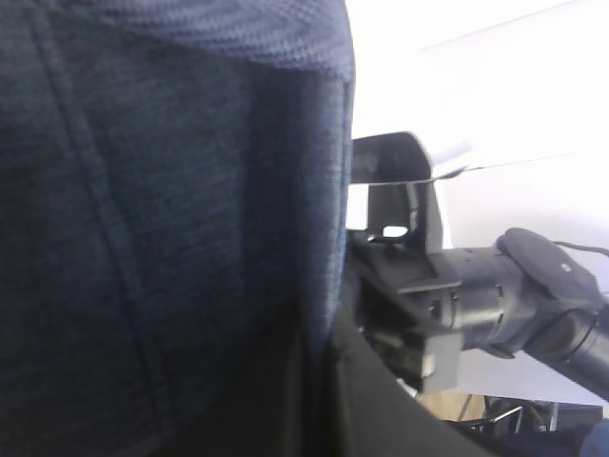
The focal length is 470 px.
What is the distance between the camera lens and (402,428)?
0.220 feet

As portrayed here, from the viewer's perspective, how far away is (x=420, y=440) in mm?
64

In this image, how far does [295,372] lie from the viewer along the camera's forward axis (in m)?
0.08

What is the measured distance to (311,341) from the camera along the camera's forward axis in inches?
3.86

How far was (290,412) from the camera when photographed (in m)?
0.07

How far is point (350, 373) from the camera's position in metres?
0.08

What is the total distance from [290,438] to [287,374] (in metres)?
0.02

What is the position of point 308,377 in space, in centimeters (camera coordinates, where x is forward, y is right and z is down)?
(9.1, 0.1, 3.2)

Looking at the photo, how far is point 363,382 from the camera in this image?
0.08 m

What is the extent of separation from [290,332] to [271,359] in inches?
0.42

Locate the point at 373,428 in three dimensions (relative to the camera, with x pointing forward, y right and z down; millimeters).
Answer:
(67, 10, 31)

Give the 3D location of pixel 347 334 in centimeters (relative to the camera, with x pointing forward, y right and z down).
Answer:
(9.8, 0.9, 2.5)

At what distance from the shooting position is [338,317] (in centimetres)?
10.4

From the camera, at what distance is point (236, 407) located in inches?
2.86
